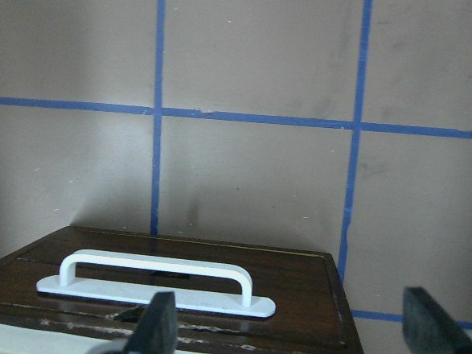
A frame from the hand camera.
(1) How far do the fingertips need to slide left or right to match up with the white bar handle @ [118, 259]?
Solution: For the white bar handle @ [118, 259]: 13.3 cm left.
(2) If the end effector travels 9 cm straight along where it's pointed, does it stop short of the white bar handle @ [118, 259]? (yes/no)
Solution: Yes
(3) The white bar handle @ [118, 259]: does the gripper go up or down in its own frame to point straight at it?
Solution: In the gripper's frame, pointing straight at the white bar handle @ [118, 259] requires the gripper to move down.
